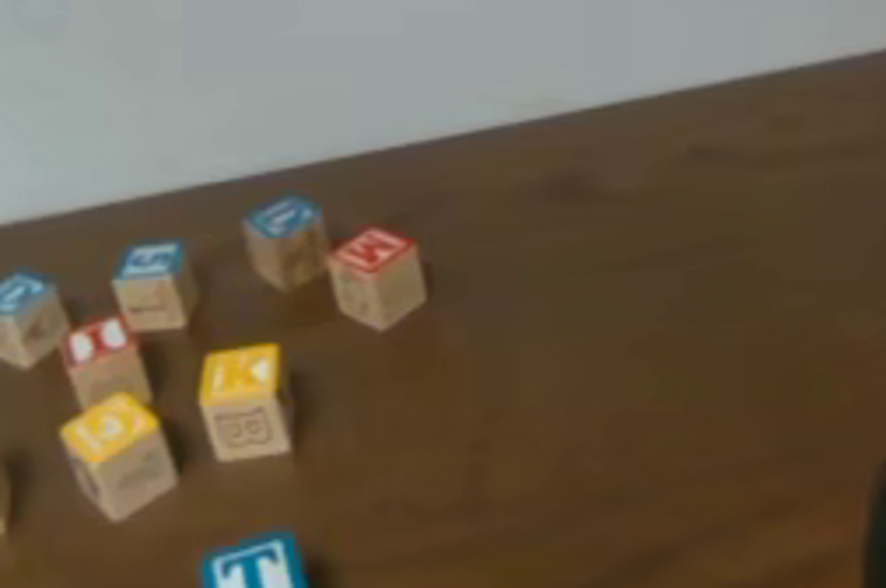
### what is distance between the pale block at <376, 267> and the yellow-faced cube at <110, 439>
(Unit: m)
Approx. 0.135 m.

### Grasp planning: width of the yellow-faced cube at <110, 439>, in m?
Approx. 0.034 m.

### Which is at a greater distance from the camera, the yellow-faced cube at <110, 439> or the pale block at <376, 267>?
The pale block.

